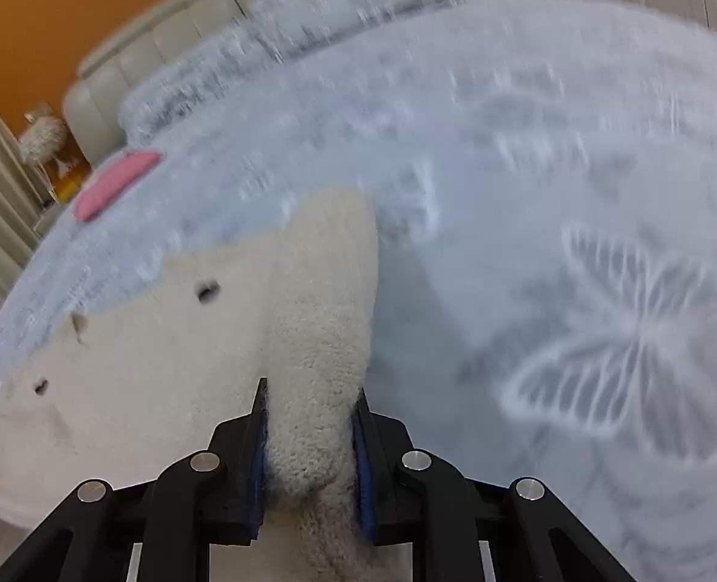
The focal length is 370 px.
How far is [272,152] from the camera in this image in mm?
445

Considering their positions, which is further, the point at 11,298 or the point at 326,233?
the point at 11,298

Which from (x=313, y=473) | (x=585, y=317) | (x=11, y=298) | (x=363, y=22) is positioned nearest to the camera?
(x=313, y=473)

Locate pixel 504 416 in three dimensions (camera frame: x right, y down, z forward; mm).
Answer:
(61, 50, 140)

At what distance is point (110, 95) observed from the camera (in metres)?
1.14

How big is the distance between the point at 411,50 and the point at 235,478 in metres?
0.72

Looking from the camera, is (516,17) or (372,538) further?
(516,17)

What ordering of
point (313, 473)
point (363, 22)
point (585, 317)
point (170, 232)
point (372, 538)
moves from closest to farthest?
point (372, 538) < point (313, 473) < point (585, 317) < point (170, 232) < point (363, 22)

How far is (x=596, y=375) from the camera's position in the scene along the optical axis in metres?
0.13

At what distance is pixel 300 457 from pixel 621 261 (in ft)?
0.60

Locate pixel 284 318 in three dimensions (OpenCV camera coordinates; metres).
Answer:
(-0.029, 0.011, 0.147)

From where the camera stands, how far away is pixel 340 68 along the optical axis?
647mm

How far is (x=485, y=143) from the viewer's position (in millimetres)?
282

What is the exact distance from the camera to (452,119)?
1.087ft

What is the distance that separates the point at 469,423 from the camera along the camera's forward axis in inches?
5.63

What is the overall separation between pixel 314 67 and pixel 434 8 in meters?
0.54

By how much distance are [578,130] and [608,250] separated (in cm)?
14.7

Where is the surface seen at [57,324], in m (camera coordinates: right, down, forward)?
(-0.381, 0.042, 0.365)

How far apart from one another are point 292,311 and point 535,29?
69.0 cm

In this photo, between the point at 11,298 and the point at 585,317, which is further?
the point at 11,298

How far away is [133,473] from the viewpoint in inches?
6.81

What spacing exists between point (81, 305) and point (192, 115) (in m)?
0.80

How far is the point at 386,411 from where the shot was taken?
0.521ft
